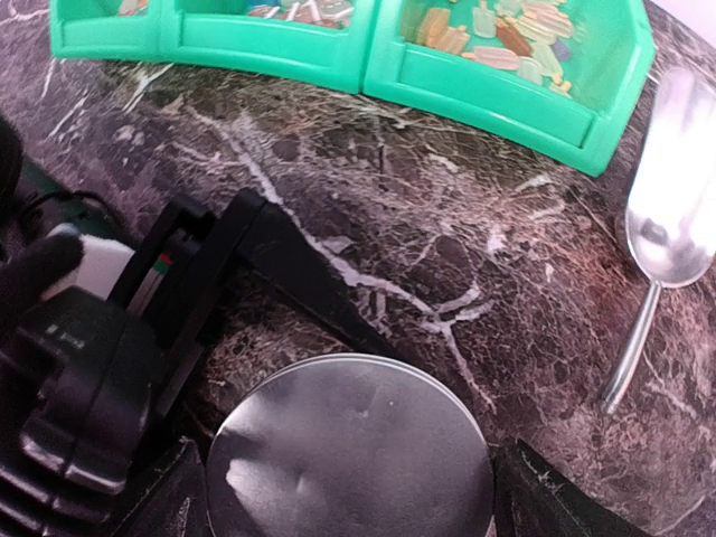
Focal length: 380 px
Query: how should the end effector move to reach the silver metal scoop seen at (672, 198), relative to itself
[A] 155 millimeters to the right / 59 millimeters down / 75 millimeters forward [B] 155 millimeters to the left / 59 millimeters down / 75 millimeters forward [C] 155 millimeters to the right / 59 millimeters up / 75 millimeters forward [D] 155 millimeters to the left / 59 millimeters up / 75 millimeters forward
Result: C
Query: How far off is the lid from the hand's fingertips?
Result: 6 millimeters
